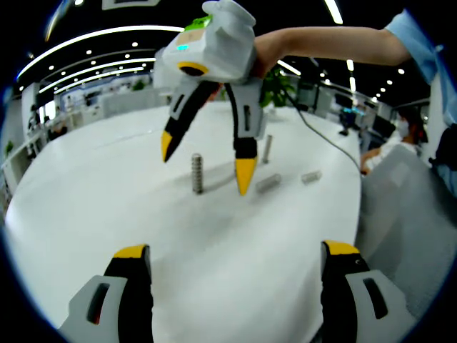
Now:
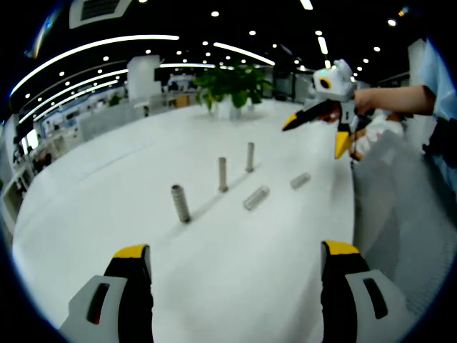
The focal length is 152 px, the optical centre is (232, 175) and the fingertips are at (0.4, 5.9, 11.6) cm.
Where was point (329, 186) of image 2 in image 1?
[338, 186]
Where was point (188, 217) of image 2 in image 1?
[201, 189]
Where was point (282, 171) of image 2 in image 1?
[295, 166]
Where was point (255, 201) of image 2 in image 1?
[268, 187]
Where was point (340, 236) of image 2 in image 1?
[343, 236]
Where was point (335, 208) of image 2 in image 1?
[342, 208]
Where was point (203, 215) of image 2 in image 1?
[216, 190]
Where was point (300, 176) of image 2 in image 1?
[313, 172]
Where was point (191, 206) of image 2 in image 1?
[205, 180]
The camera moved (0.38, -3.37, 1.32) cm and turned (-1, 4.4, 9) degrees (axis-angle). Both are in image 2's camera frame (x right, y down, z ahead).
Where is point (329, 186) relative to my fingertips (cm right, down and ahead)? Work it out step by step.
In image 1: (338, 186)
Lens distortion: too large to triangulate
Depth ≈ 25.7 cm
Right of the camera ≈ 19.2 cm
Down from the camera ≈ 2.2 cm
From the fingertips = (right, down, depth) - fingertips = (19.2, 2.2, 25.7) - (0.4, 5.9, 11.6) = (18.8, -3.7, 14.1) cm
Would the fingertips close on that exact spot? no
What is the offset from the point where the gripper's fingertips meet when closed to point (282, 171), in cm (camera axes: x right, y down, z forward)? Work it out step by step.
In image 1: (295, 166)
Lens distortion: small
Without the rotation = (295, 166) rotated by (1, -4.4, -9) degrees = (280, 155)
Shift in y = 155 - 171 = -16 px
Pixels from centre = 155 - 175 = -20 px
Depth = (focal length * move down - pixels from centre * move ahead) / shift = (152 * (-3.37) - (-20) * 1.32) / (-16) = (-512.24 - (-26.4)) / (-16) = -485.84 / (-16) = 30.4 cm
Right of the camera ≈ 10.3 cm
Down from the camera ≈ -0.8 cm
From the fingertips = (right, down, depth) - fingertips = (10.3, -0.8, 30.4) - (0.4, 5.9, 11.6) = (9.9, -6.7, 18.8) cm
Would the fingertips close on that exact spot? no
